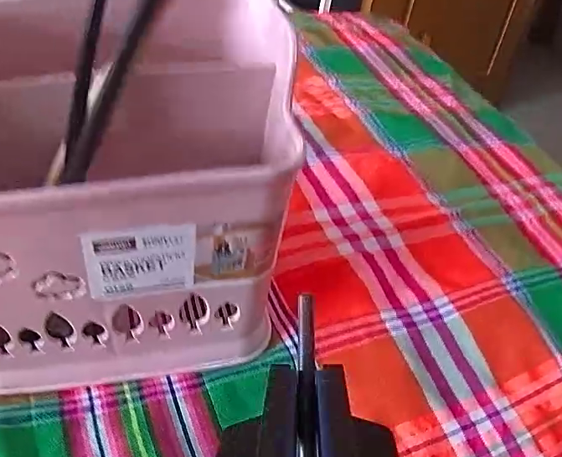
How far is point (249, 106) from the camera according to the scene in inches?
7.53

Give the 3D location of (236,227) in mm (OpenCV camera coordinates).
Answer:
(-15, 0, 175)

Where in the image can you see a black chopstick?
[306, 331]

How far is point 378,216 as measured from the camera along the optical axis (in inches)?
12.34

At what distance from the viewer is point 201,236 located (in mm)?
174

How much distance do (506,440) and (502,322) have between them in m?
0.071

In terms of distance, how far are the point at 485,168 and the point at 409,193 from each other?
0.085 metres

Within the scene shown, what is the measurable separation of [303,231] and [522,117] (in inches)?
82.18

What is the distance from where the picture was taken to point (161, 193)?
0.507 ft

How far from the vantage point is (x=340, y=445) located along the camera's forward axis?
8.7 cm

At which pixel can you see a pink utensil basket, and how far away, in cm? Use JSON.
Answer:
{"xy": [116, 239], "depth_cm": 16.3}

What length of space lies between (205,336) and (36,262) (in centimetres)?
8.6

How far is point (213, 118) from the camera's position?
19.1cm

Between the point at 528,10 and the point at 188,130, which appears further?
the point at 528,10

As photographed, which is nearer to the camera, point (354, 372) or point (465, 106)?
point (354, 372)

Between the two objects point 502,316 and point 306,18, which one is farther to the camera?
point 306,18

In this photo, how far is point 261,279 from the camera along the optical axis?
0.204m

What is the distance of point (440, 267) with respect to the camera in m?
0.290

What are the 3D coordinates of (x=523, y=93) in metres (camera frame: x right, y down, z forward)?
(1.160, -0.661, 2.228)
